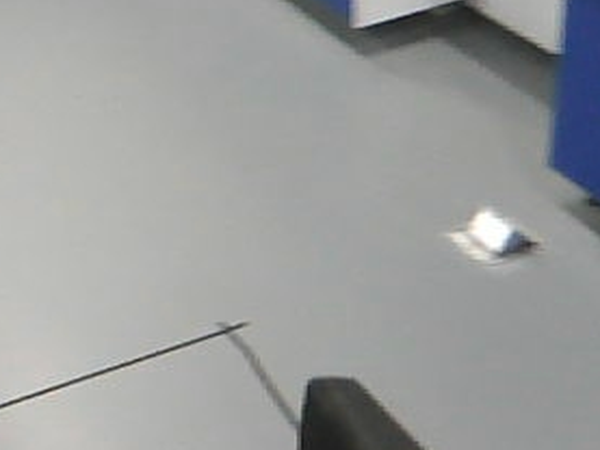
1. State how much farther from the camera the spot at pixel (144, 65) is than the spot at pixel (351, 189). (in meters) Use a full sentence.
From the camera, the spot at pixel (144, 65) is more distant than the spot at pixel (351, 189) by 0.46 metres.
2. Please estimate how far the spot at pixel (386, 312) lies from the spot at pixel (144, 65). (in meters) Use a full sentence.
The estimated distance from the spot at pixel (144, 65) to the spot at pixel (386, 312) is 1.03 metres.
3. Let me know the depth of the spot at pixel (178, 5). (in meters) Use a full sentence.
Looking through the camera, the spot at pixel (178, 5) is about 2.75 metres away.
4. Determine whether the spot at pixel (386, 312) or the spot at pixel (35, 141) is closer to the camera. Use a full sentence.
Of the two, the spot at pixel (386, 312) and the spot at pixel (35, 141), the one nearest the camera is the spot at pixel (386, 312).
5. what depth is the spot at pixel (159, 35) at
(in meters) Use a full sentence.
From where the picture was taken, the spot at pixel (159, 35) is about 2.61 metres away.
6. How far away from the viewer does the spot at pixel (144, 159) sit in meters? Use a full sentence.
Measured from the camera, the spot at pixel (144, 159) is 2.14 metres away.
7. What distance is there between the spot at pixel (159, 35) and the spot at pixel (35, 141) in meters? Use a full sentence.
distance from the spot at pixel (159, 35) to the spot at pixel (35, 141) is roughly 0.54 metres
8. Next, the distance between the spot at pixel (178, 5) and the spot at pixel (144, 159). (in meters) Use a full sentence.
The actual distance between the spot at pixel (178, 5) and the spot at pixel (144, 159) is close to 0.76 metres.
